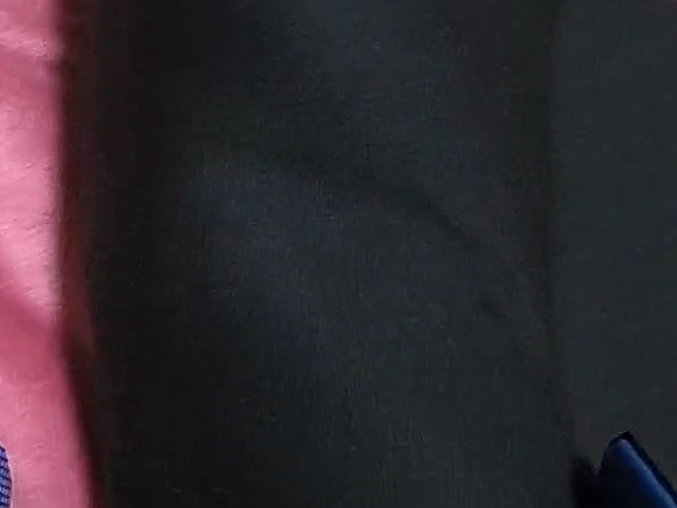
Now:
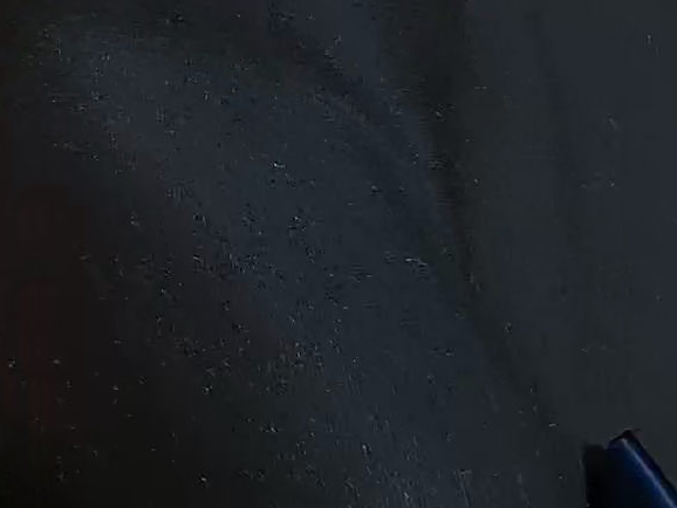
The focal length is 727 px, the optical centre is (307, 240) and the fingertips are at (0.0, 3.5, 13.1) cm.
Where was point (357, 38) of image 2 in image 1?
[466, 181]
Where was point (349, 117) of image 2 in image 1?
[459, 260]
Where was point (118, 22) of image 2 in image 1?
[250, 156]
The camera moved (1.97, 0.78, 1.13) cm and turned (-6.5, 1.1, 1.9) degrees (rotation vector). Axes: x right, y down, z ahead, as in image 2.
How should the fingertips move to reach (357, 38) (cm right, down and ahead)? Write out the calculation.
In image 1: (466, 181)
Lens distortion: small
Without the rotation = (466, 181) rotated by (6.5, -1.1, -1.9) degrees = (450, 92)
Parallax in x = 450 - 357 = 93 px
Pixels from centre = 450 - 307 = 143 px
Depth = (focal length × move right - pixels from centre × move ahead) / parallax = (727 × 1.97 - 143 × 1.13) / 93 = (1432.19 - 161.59) / 93 = 1270.6 / 93 = 13.7 cm
Right of the camera = (x - centre x) × depth / focal length = (357 - 307) × 13.7 / 727 = 0.9 cm
Down from the camera = (y - centre y) × depth / focal length = (38 - 240) × 13.7 / 727 = -3.8 cm
From the fingertips = (right, down, depth) - fingertips = (0.9, -3.8, 13.7) - (0.0, 3.5, 13.1) = (0.9, -7.3, 0.6) cm
Would the fingertips close on that exact spot? no
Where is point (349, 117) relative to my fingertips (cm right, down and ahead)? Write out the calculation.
In image 1: (459, 260)
Lens distortion: small
Without the rotation = (459, 260) rotated by (6.5, -1.1, -1.9) degrees = (444, 173)
Parallax in x = 444 - 349 = 95 px
Pixels from centre = 444 - 307 = 137 px
Depth = (focal length × move right - pixels from centre × move ahead) / parallax = (727 × 1.97 - 137 × 1.13) / 95 = (1432.19 - 154.81) / 95 = 1277.38 / 95 = 13.4 cm
Right of the camera = (x - centre x) × depth / focal length = (349 - 307) × 13.4 / 727 = 0.8 cm
Down from the camera = (y - centre y) × depth / focal length = (117 - 240) × 13.4 / 727 = -2.3 cm
From the fingertips = (right, down, depth) - fingertips = (0.8, -2.3, 13.4) - (0.0, 3.5, 13.1) = (0.8, -5.8, 0.3) cm
Would the fingertips close on that exact spot? no
